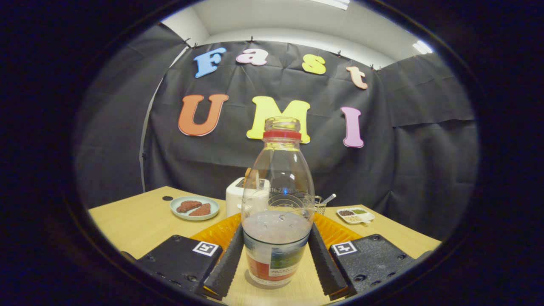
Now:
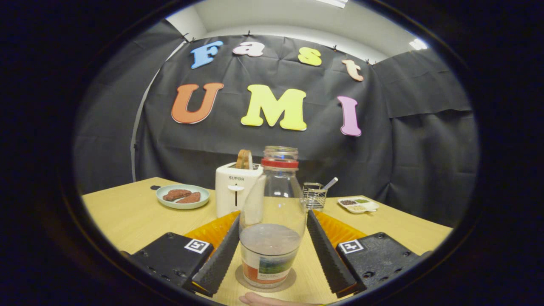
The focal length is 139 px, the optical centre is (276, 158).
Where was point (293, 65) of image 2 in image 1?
[297, 74]
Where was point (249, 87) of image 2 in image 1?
[253, 99]
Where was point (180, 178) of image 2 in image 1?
[190, 189]
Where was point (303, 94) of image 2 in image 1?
[307, 106]
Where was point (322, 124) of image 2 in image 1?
[325, 136]
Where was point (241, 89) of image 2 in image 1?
[246, 101]
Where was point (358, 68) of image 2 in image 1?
[362, 75]
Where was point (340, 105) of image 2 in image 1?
[343, 116]
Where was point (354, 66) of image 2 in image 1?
[359, 73]
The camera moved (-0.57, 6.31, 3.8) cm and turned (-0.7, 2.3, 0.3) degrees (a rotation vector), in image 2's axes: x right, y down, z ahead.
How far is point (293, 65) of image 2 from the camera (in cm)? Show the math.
Same point in image 1: (297, 74)
Lens distortion: too large to triangulate
Depth by eye: about 73.2 cm
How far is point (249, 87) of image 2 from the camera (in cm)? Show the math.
Same point in image 1: (253, 99)
Lens distortion: too large to triangulate
Depth by eye: about 67.8 cm
